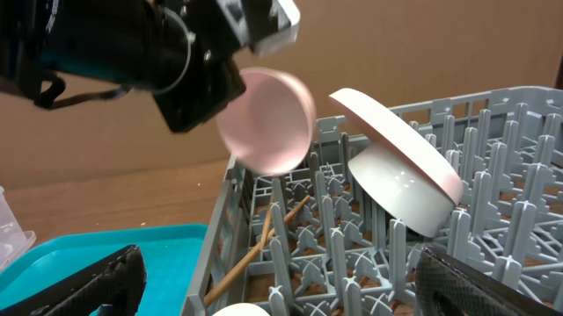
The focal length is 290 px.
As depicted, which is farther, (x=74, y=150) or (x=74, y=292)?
(x=74, y=150)

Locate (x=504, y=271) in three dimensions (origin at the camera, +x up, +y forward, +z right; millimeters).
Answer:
(-76, 187, 149)

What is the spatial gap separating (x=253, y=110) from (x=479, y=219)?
27.7 cm

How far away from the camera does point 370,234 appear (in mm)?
341

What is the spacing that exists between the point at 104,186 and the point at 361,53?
605 millimetres

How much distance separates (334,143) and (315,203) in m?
0.12

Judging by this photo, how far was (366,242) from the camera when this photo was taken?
323mm

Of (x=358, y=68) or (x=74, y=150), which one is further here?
(x=74, y=150)

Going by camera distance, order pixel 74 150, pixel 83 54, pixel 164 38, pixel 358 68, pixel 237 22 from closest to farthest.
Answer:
pixel 83 54
pixel 164 38
pixel 237 22
pixel 358 68
pixel 74 150

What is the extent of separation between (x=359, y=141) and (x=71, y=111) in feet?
1.97

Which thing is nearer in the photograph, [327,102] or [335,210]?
[335,210]

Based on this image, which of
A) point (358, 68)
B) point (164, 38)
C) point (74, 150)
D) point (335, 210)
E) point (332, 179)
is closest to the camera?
point (164, 38)

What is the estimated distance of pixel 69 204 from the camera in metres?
0.58

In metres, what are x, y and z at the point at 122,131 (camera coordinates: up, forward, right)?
(0.057, 0.624, -0.344)

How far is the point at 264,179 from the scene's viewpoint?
48.9cm

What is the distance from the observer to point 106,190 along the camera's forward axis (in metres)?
0.60

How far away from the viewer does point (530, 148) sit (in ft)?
1.42

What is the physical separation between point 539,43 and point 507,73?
6.6 centimetres

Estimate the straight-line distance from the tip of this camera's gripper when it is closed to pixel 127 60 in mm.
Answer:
135

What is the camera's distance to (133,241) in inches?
16.44

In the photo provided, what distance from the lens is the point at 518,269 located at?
0.19 meters

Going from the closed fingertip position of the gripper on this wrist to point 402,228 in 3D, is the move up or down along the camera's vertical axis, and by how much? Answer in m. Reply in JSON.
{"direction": "down", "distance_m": 0.026}

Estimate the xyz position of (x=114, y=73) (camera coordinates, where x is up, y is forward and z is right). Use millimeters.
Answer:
(47, 158, -91)

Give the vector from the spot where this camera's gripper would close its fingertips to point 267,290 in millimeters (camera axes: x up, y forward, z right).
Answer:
(-109, 209, -12)

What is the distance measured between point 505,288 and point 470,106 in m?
0.48

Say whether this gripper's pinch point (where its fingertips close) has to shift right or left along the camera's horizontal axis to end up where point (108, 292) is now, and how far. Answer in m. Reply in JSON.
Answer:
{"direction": "left", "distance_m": 0.046}

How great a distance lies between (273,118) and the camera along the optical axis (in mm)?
342
